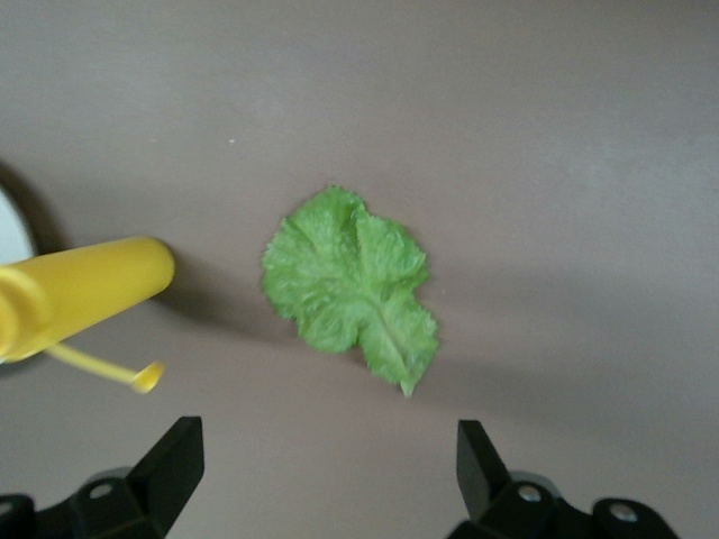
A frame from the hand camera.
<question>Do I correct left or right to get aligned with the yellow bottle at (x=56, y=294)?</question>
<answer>left</answer>
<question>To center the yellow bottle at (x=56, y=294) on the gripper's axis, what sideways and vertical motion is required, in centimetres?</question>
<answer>left by 14.2 and up by 4.2</answer>
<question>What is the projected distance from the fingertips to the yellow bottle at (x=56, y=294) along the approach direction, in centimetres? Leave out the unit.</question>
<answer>5.8</answer>
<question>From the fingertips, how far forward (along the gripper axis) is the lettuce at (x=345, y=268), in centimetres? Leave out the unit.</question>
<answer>16.6</answer>
